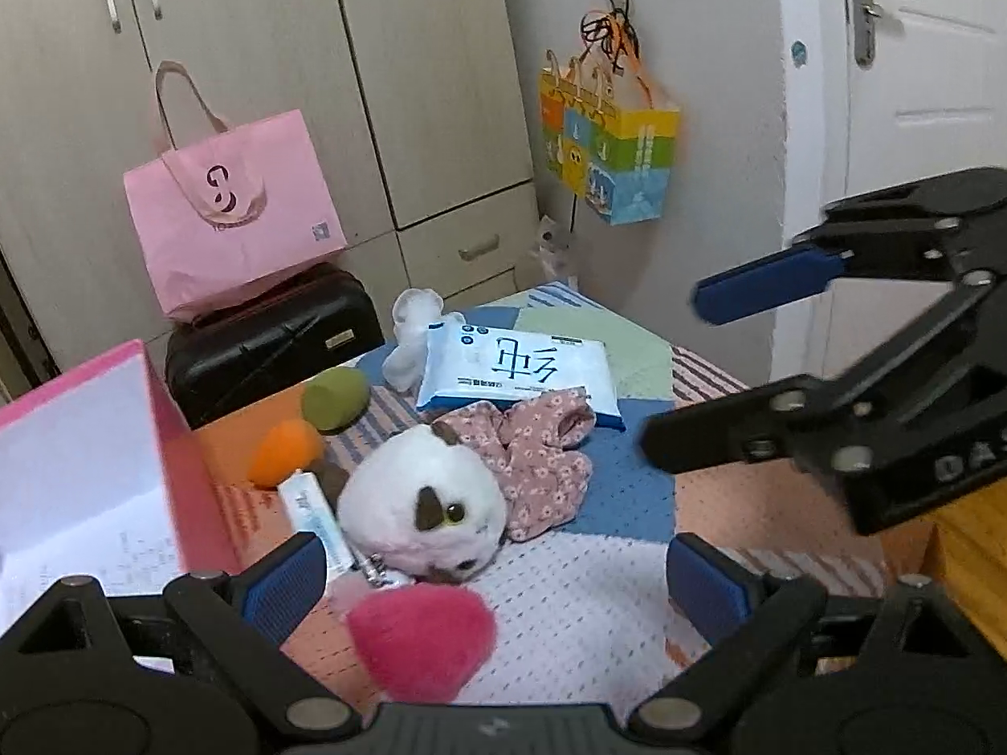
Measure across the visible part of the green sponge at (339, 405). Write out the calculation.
Real span ≈ 3.9 cm
Opposite edges: (321, 376), (352, 424)
Span in the image = √((352 − 321)² + (424 − 376)²) = 57 px
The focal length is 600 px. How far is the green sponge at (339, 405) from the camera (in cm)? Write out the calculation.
Depth = focal length × real span ÷ span in the image = 600 × 3.9 ÷ 57 = 41.1 cm
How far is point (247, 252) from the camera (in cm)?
84.6
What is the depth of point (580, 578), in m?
0.279
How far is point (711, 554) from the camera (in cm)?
12.5
